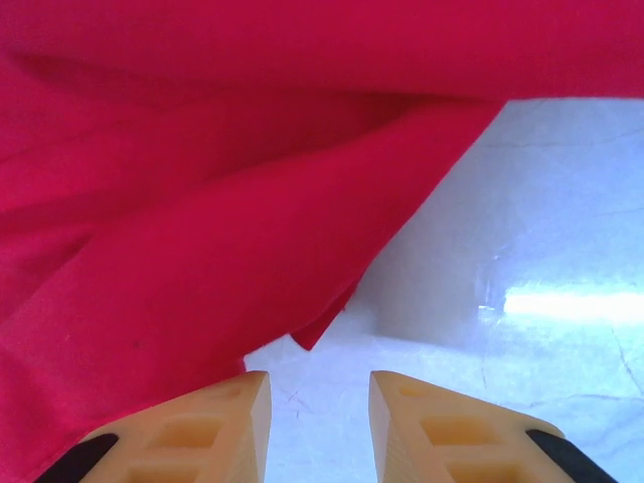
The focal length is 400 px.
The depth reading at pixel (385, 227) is 9.1 cm.
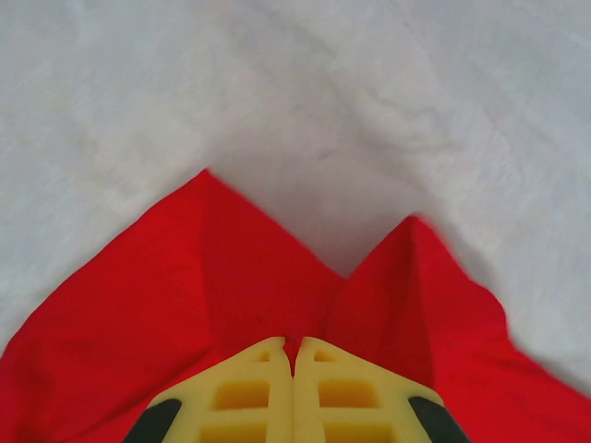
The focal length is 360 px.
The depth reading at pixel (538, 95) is 22.1 cm.
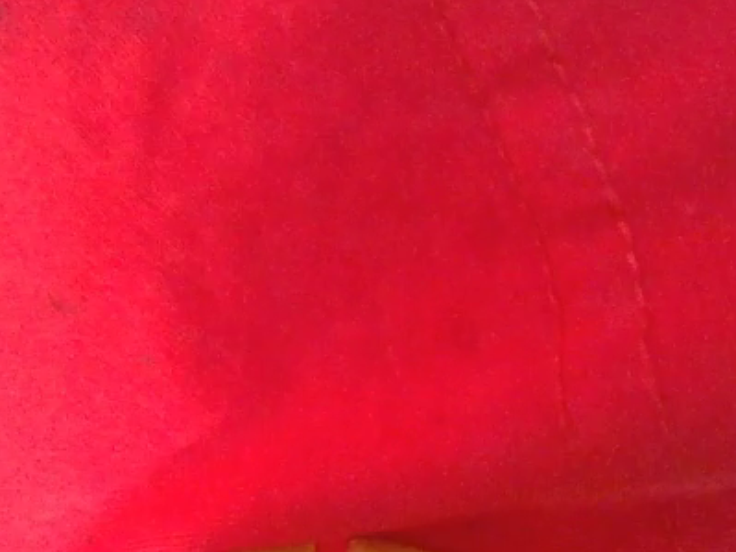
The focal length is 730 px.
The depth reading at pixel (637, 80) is 7.2 cm.
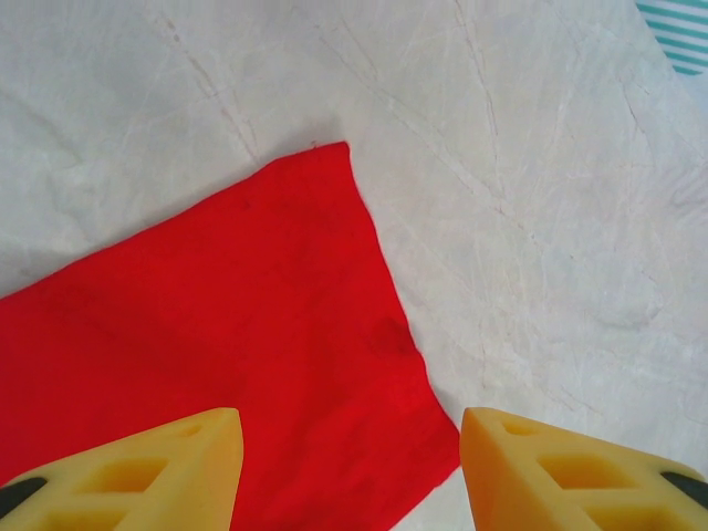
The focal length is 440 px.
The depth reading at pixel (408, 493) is 20.3 cm.
